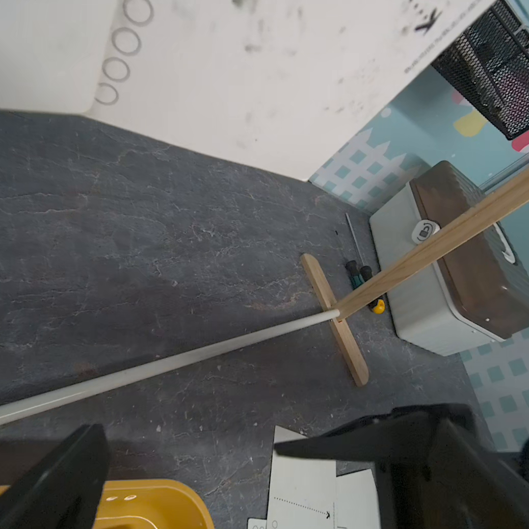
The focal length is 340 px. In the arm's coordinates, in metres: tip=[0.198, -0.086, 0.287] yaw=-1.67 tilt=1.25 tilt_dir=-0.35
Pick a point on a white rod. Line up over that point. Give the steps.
White rod: pixel (31, 406)
Going straight down, the gripper lands at: (56, 518)
Gap right in the picture ~ -0.045 m
Gap up in the picture ~ 0.069 m
Picture right, in the arm's axes = (cos(yaw), sin(yaw)) = (cos(-1.67), sin(-1.67)) = (-0.099, -0.995)
Picture up, in the arm's axes = (-sin(yaw), cos(yaw)) = (0.995, -0.099)
Move = gap right * picture right + gap up * picture up = -0.045 * (-0.099, -0.995) + 0.069 * (0.995, -0.099) = (0.073, 0.038) m
Target = tip + move = (0.198, -0.086) + (0.073, 0.038) = (0.271, -0.048) m
Length of the move = sqrt(0.073**2 + 0.038**2) = 0.082 m
Lined up before moving (within 0.02 m)? 0.082 >= 0.02, so no
